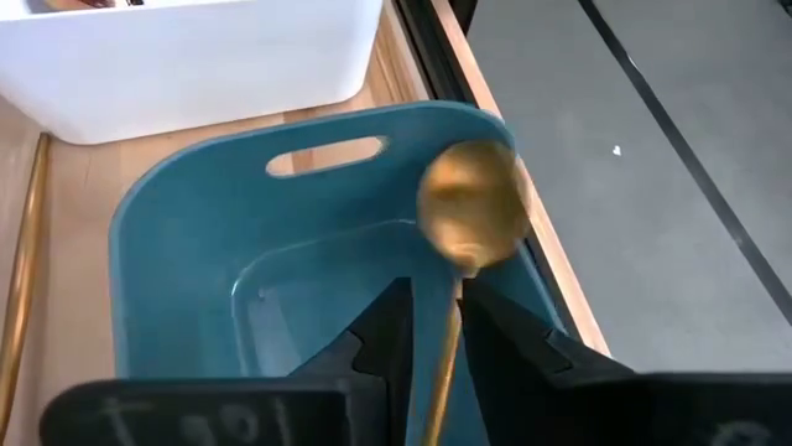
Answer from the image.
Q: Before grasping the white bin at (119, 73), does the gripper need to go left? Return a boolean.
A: True
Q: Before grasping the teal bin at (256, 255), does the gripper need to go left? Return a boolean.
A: True
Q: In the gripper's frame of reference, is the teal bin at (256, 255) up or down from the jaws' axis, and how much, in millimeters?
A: Down 26 millimeters
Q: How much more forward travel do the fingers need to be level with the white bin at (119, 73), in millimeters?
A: ~96 millimeters
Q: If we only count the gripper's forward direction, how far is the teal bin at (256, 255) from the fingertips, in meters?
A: ~0.075 meters
